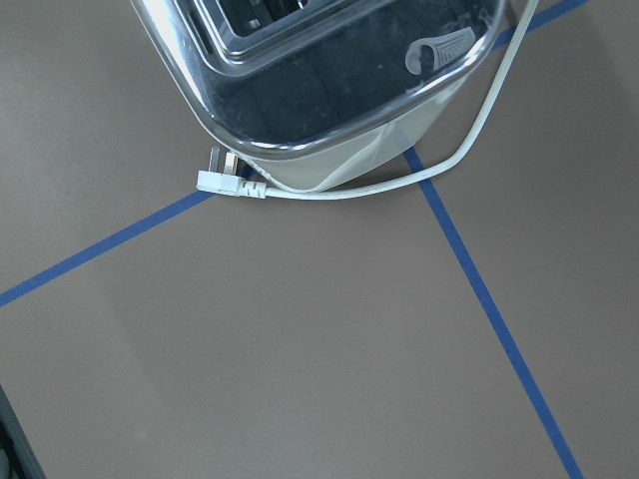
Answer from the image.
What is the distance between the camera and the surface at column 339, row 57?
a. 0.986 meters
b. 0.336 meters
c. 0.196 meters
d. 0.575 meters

c

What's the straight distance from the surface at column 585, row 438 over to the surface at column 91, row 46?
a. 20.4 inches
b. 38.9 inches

a

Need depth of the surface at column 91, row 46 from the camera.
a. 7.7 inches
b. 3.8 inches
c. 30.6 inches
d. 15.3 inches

d

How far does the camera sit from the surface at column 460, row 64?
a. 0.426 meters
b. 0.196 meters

b

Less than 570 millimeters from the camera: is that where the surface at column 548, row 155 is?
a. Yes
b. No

a

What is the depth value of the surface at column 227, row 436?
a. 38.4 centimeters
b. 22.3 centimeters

a

